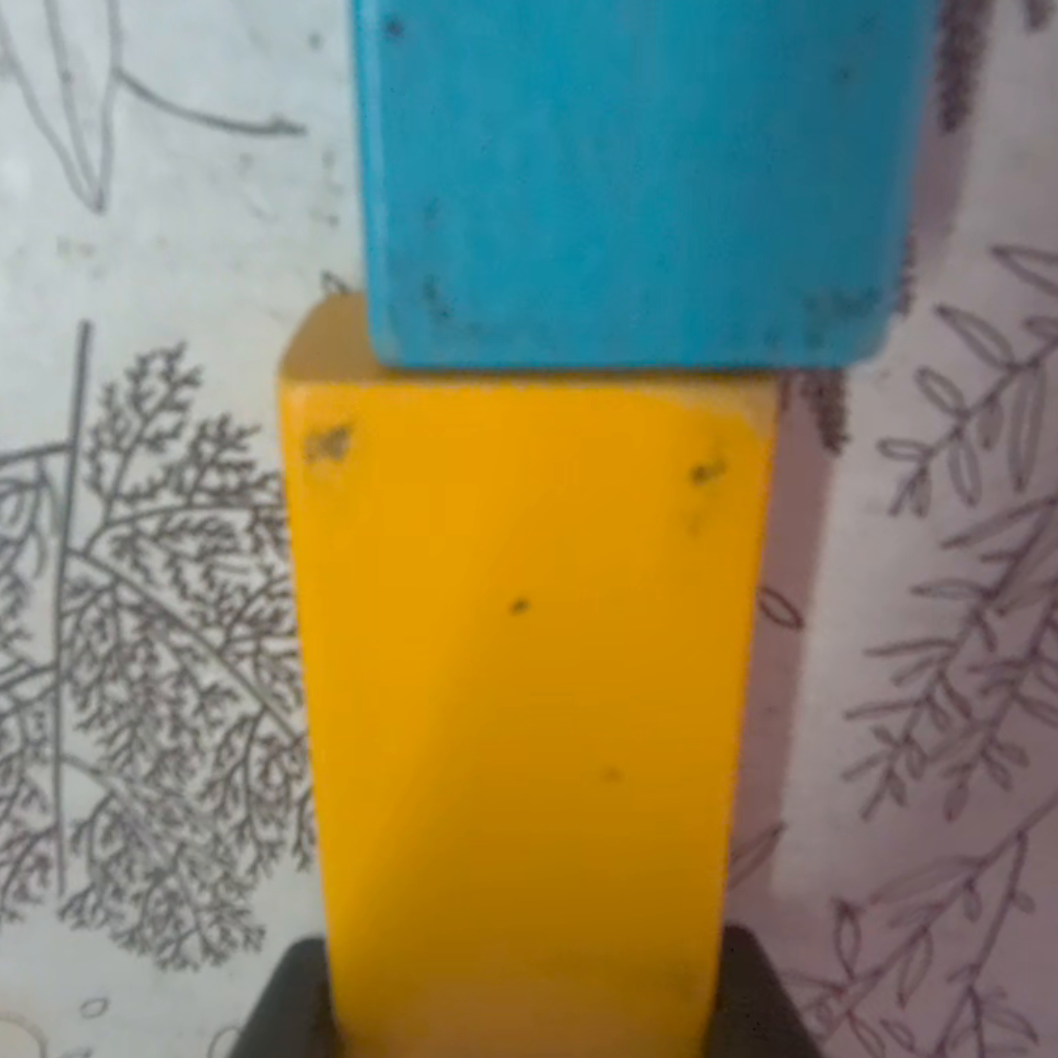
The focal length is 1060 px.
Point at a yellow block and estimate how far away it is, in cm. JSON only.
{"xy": [524, 524], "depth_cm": 6.5}
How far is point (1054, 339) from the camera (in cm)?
7.6
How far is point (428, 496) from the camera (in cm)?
6.5
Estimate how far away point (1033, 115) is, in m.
0.07
